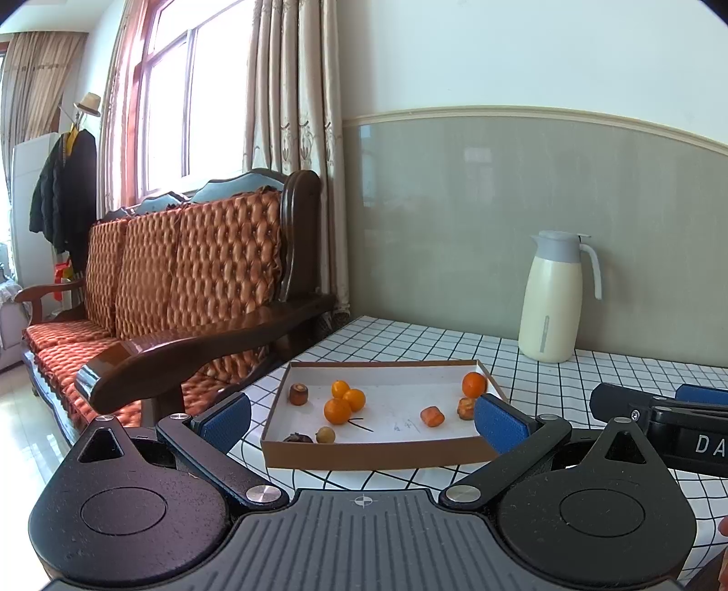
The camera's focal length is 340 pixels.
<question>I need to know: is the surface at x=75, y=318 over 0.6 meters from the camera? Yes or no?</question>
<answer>Yes.</answer>
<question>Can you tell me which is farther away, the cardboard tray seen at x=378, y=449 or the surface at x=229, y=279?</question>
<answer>surface at x=229, y=279</answer>
